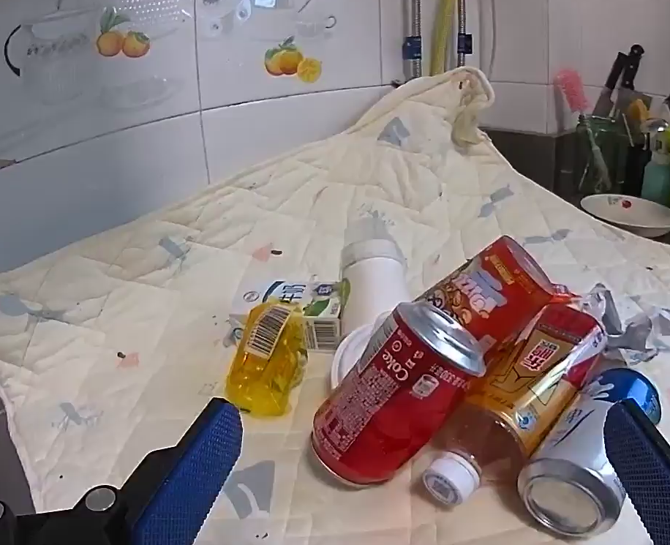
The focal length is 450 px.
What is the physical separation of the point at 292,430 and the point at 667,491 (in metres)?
0.30

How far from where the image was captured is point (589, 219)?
61.1cm

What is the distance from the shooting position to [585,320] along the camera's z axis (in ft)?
1.00

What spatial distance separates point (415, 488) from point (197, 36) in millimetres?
513

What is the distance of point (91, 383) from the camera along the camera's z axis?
15.41 inches

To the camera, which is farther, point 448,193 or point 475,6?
point 475,6

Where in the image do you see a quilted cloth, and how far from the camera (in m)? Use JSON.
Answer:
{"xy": [142, 316], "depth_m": 0.456}

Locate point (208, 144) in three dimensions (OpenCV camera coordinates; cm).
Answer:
(-16.0, -15.5, 52.7)

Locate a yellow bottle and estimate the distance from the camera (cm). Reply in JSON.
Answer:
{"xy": [266, 355], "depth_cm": 35.3}

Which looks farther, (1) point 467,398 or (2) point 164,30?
(2) point 164,30

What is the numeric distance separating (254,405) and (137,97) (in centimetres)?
35.1

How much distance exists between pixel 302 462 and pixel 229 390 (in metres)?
0.09

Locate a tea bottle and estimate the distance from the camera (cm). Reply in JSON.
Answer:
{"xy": [522, 396], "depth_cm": 24.8}

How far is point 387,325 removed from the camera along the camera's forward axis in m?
0.26

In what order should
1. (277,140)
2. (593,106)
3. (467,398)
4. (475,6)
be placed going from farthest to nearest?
(593,106)
(475,6)
(277,140)
(467,398)

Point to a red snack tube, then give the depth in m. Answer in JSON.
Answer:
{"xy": [493, 289], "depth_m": 0.278}

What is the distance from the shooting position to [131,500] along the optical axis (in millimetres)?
73

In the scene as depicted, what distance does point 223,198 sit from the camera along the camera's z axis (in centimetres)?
52.1

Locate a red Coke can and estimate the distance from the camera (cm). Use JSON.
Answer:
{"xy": [393, 396], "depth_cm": 23.8}

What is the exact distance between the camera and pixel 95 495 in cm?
7.1

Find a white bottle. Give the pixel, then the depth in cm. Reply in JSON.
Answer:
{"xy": [376, 279], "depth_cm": 38.9}

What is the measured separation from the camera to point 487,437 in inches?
9.43

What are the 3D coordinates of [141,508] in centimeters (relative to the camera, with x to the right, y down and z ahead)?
(-3.8, 4.3, 7.0)
